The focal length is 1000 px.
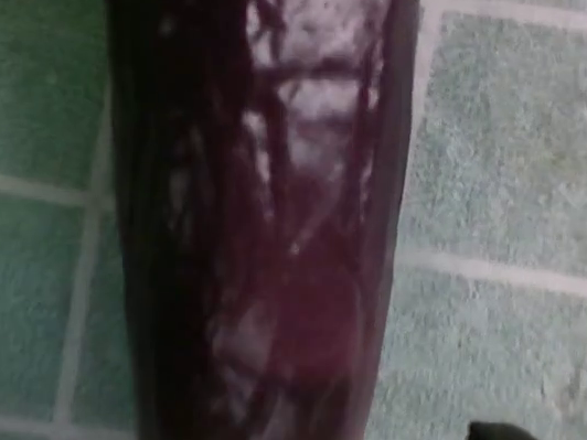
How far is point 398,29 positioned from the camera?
0.118m

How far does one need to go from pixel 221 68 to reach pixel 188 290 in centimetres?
2.7

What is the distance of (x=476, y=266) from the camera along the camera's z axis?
15.9 cm

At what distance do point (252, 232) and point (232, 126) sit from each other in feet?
0.041

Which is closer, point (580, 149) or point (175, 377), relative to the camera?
point (175, 377)

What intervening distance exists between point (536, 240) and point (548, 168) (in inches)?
0.44

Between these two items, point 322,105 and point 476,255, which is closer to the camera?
point 322,105

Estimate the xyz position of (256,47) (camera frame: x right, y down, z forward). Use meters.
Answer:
(-0.004, -0.019, 0.112)

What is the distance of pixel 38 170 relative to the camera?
15.7cm

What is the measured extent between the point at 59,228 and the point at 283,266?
53 mm

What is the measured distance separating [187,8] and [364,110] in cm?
2.4

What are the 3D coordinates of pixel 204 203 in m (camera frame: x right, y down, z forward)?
(-0.010, -0.002, 0.116)

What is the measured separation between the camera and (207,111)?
0.114 meters

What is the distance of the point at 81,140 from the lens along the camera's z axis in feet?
0.514

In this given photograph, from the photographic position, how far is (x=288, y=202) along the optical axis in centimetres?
11.7

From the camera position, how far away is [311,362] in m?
0.122

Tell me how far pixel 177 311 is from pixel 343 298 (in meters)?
0.020

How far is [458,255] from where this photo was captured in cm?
15.9

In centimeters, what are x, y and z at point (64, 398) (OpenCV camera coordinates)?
(-3.7, 2.9, 16.0)

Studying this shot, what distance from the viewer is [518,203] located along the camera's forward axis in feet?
0.519

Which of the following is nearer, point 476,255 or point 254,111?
point 254,111
